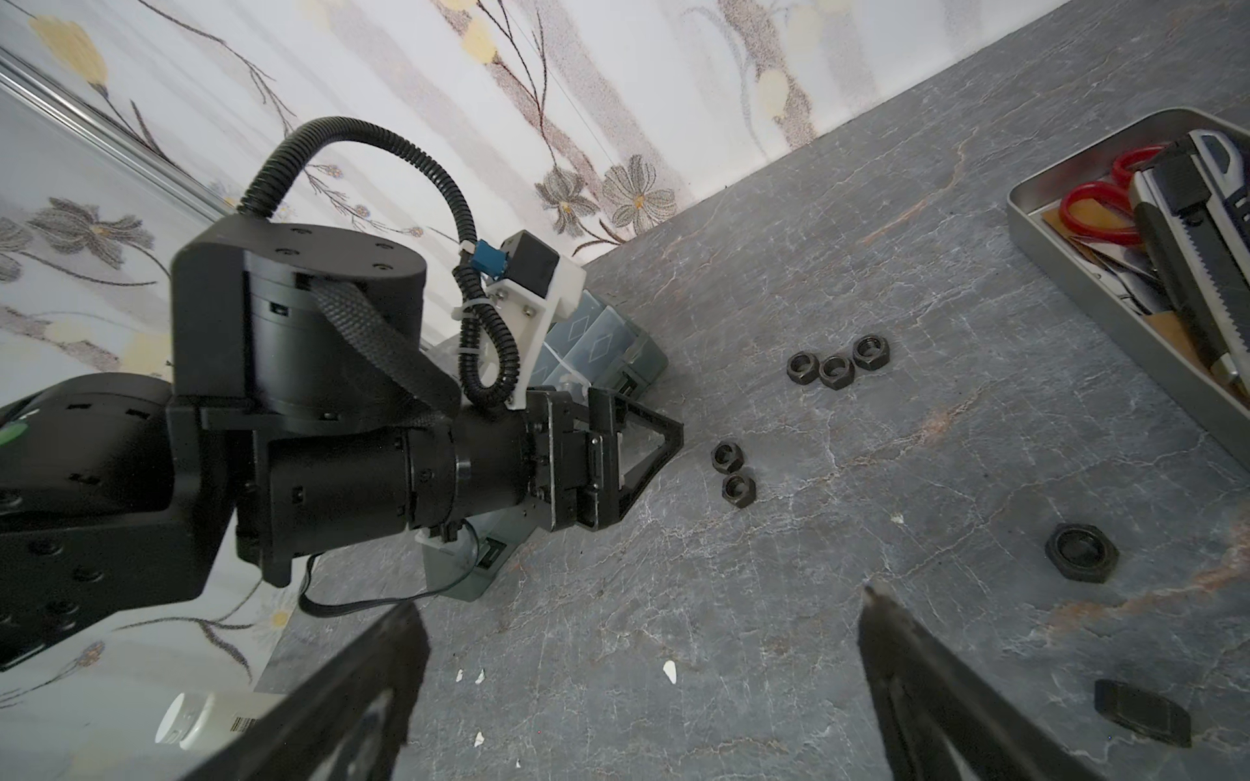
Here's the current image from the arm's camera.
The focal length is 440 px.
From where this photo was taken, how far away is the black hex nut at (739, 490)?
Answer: 313 mm.
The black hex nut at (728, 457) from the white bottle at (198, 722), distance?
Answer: 599 mm.
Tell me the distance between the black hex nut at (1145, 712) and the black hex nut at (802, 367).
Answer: 222 mm.
